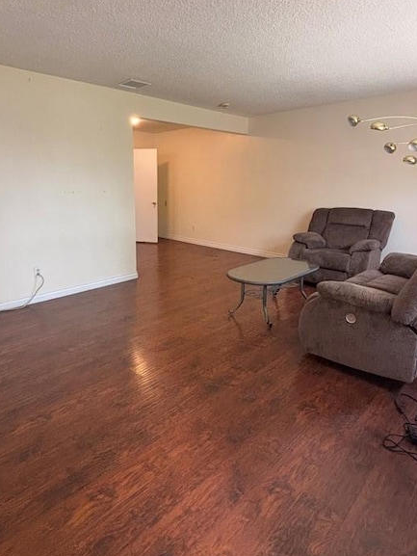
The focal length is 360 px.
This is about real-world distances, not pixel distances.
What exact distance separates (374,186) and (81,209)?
4.03m

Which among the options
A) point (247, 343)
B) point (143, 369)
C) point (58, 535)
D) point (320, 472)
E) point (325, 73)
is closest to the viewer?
point (58, 535)

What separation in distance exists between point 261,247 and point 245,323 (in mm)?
3183

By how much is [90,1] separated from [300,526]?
300 cm

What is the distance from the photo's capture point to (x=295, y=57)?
3236 millimetres

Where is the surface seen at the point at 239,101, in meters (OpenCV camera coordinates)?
(0.43, -2.55, 4.97)

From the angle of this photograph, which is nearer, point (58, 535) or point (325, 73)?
point (58, 535)

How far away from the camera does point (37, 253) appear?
390cm

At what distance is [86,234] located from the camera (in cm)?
434

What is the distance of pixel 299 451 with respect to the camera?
6.56 feet

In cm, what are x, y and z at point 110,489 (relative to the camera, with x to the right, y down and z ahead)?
(-46, 96, 168)

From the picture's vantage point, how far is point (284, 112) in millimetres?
5799

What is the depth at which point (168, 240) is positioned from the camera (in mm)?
8099

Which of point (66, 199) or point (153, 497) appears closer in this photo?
point (153, 497)

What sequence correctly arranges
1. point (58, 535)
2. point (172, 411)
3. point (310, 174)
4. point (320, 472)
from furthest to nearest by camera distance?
1. point (310, 174)
2. point (172, 411)
3. point (320, 472)
4. point (58, 535)

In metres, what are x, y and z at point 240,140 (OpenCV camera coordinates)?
(0.57, -2.58, 6.50)

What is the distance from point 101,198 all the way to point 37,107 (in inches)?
50.5

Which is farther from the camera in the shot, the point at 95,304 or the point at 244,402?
the point at 95,304

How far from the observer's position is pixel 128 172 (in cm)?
460

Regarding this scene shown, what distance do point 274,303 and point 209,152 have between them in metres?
3.95

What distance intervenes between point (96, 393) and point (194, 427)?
28.0 inches

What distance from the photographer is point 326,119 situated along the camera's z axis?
540cm

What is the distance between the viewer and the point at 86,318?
142 inches
